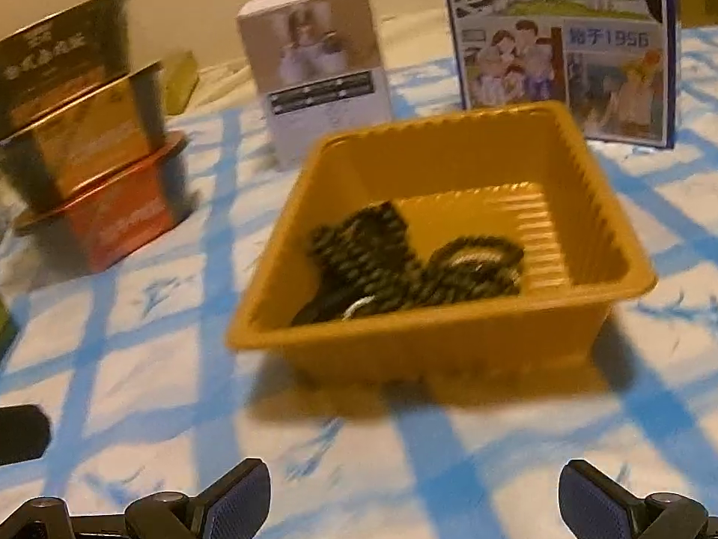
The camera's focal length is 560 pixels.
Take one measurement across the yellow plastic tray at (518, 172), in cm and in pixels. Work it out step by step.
Physical span ≈ 21.0 cm
Opposite edges: (256, 269), (629, 223)
Span in the image = √((629 − 256)² + (269 − 223)²) = 376 px
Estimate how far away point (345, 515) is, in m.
0.250
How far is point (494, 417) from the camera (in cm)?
28.0
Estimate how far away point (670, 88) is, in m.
0.442
